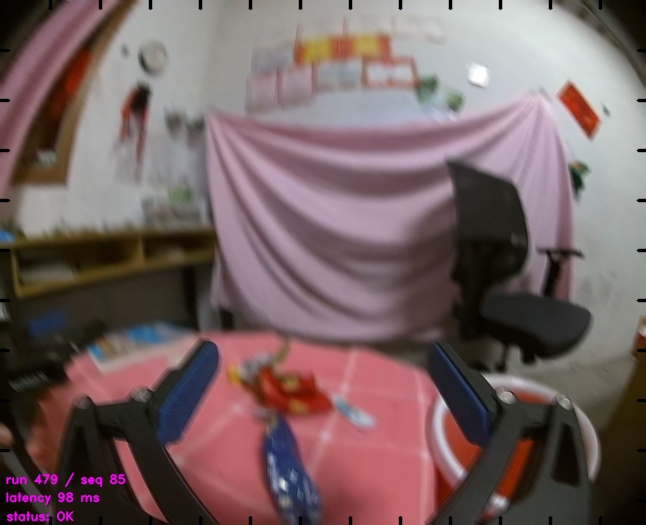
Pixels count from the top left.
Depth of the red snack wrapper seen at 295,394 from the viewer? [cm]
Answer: 24.4
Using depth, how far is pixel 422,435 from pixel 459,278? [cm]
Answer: 60.2
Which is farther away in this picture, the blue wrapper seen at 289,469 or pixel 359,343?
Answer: pixel 359,343
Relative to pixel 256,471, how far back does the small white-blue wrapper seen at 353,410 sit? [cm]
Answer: 10.2
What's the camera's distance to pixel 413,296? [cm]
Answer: 98.9
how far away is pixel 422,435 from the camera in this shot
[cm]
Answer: 20.9
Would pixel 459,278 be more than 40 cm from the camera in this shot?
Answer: Yes.
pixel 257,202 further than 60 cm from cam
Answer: Yes.
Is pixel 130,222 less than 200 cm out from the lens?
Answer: Yes.
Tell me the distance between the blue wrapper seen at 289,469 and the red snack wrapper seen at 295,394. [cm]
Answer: 10.2
